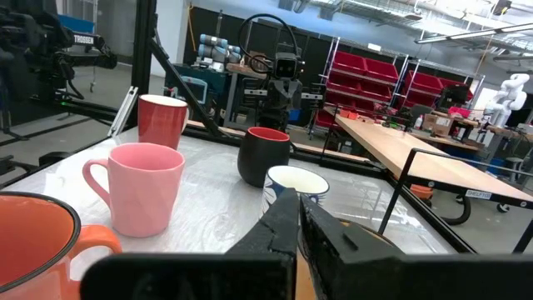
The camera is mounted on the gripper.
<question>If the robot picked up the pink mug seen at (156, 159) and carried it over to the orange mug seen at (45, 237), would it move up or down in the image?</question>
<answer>down</answer>
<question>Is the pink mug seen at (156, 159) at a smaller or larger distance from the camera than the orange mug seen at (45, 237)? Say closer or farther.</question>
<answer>farther</answer>
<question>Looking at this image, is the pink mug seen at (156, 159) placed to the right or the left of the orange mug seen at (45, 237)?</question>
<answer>right</answer>
